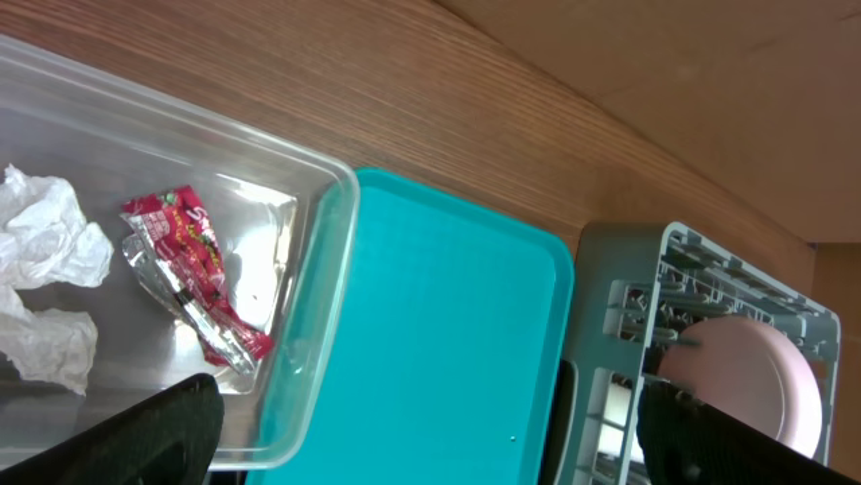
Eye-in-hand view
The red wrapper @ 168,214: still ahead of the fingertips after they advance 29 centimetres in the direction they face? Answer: no
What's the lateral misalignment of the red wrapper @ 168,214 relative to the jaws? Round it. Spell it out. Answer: left by seventeen centimetres
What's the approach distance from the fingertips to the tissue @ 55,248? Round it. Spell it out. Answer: sixteen centimetres
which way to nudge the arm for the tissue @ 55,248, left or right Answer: left
